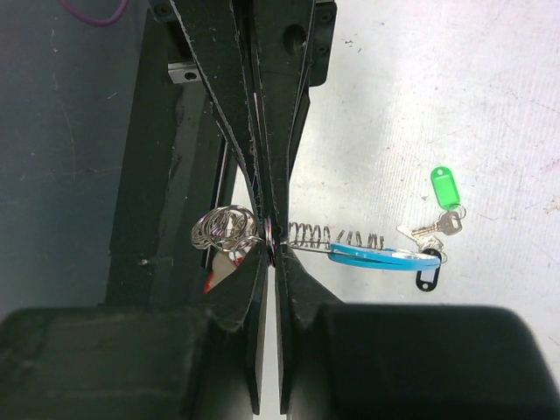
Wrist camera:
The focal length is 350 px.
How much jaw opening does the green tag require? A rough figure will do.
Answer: approx. 2 centimetres
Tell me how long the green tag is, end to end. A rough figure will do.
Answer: approx. 5 centimetres
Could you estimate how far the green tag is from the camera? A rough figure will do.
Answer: approx. 38 centimetres
